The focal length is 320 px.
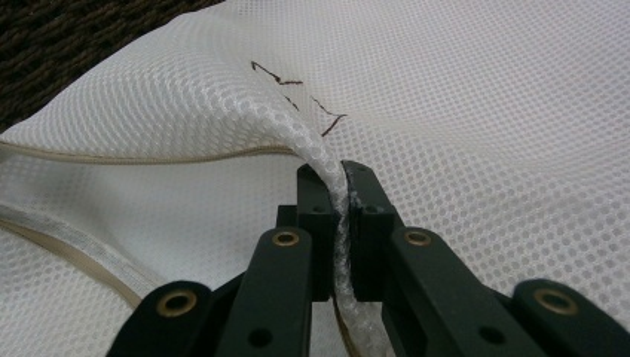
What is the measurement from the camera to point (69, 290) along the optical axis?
0.122m

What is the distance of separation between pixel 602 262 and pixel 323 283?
8.2cm

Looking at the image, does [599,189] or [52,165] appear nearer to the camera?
[599,189]

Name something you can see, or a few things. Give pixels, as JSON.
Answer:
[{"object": "mesh", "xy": [327, 168]}, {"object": "beige edge band", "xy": [149, 158]}]

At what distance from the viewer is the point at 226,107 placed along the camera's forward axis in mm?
98

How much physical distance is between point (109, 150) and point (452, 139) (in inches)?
6.15

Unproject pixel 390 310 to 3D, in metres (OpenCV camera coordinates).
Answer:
(0.018, 0.031, 0.075)

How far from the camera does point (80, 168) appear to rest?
0.156 meters

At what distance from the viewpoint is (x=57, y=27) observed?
0.193 m

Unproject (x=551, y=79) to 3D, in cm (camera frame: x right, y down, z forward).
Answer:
(13.8, -5.7, 18.6)

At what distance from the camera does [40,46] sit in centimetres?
19.1

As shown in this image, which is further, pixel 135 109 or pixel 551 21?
pixel 551 21

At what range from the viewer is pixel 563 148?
0.504 feet

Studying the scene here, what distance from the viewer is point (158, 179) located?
16.2 centimetres

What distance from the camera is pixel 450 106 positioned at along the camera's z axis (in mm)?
186

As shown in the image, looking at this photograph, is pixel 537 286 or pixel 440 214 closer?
pixel 537 286

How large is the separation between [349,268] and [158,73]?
0.300ft

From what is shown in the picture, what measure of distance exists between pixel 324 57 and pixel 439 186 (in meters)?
0.142
